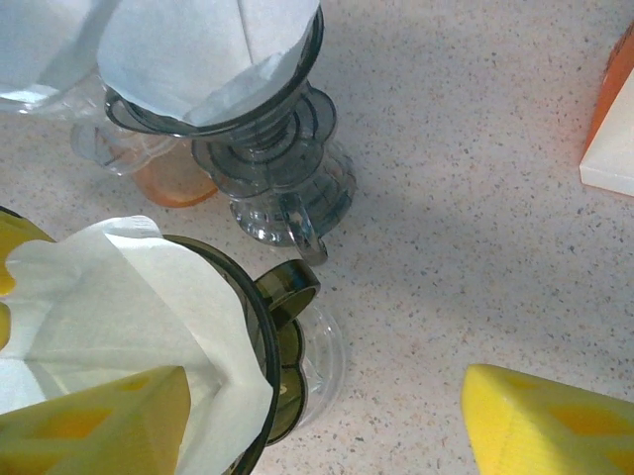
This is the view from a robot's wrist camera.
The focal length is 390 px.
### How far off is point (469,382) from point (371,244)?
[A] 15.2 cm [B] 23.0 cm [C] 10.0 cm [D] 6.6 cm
[B] 23.0 cm

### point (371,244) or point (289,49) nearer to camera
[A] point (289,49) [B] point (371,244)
[A] point (289,49)

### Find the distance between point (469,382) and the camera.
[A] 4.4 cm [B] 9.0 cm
[B] 9.0 cm

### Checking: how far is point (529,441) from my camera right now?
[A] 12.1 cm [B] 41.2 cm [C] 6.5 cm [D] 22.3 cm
[C] 6.5 cm

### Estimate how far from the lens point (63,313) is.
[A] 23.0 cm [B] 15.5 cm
[B] 15.5 cm

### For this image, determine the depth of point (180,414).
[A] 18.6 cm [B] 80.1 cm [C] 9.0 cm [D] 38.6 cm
[C] 9.0 cm

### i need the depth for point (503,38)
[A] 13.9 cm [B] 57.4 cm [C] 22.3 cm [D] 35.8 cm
[D] 35.8 cm

